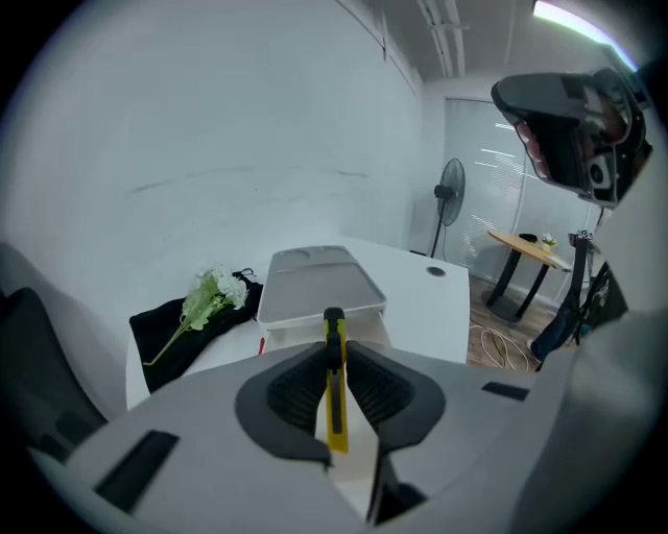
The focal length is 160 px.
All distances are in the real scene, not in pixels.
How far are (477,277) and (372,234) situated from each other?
77.05 inches

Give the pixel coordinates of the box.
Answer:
(313, 332)

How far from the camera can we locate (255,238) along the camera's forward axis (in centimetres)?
47.5

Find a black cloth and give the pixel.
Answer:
(156, 330)

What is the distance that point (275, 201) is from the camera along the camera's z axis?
0.489m

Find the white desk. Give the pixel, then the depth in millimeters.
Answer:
(438, 298), 357 millimeters

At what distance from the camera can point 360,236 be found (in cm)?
101.6

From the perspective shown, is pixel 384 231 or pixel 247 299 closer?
pixel 247 299

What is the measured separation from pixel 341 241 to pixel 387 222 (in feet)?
2.581

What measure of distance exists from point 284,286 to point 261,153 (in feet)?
1.365

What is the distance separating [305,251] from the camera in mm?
422

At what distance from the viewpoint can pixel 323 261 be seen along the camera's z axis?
0.369m

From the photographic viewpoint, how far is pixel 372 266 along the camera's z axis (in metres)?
0.519

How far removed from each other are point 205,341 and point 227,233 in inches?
11.65

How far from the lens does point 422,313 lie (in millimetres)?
318

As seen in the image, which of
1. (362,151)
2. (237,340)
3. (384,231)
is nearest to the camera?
(237,340)

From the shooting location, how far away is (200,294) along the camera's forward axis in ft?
0.906

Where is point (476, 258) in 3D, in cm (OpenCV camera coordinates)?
(196.9, -11.7, 173.4)

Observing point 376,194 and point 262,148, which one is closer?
point 262,148

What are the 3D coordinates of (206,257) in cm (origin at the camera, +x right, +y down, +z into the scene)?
(-35.6, -2.6, 36.7)

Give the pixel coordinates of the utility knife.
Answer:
[336,409]
